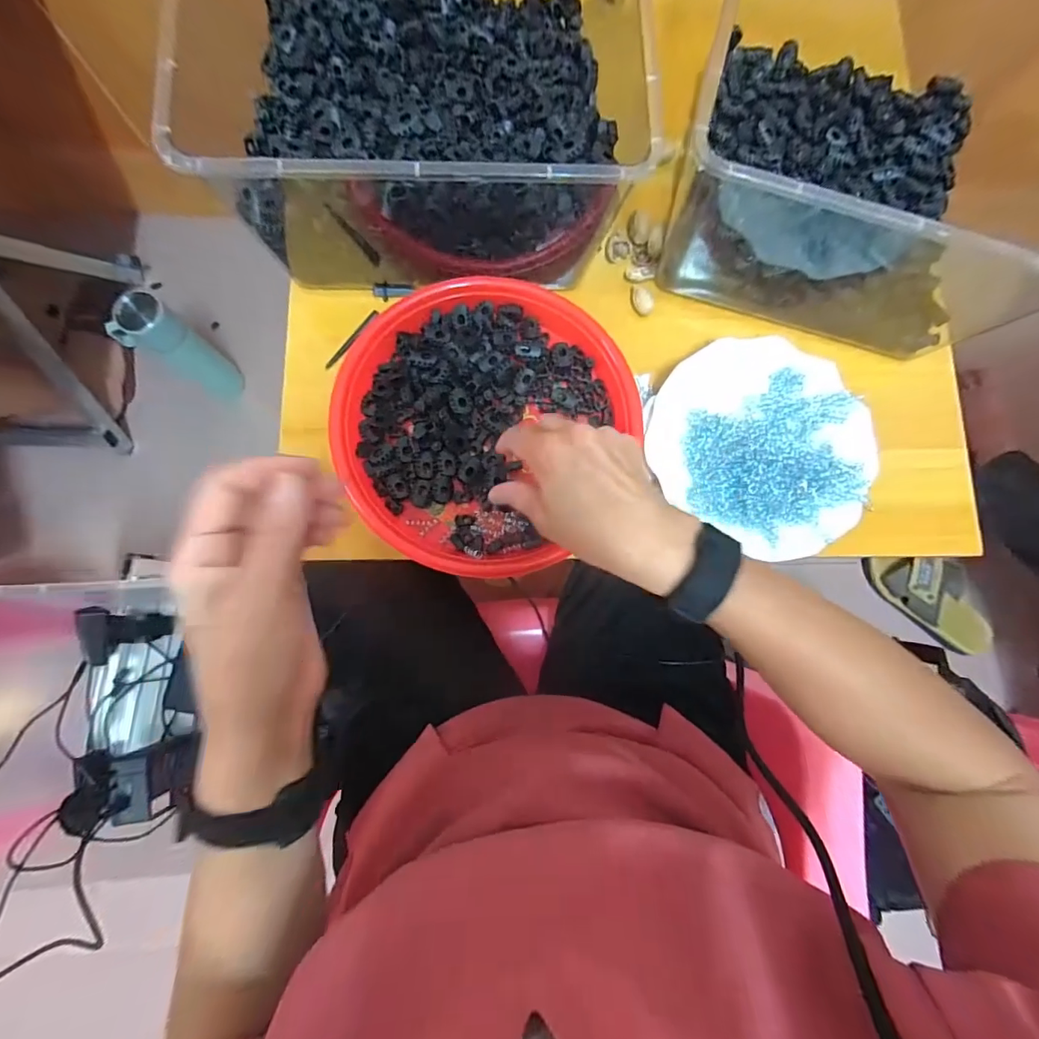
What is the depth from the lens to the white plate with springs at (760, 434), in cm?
40.5
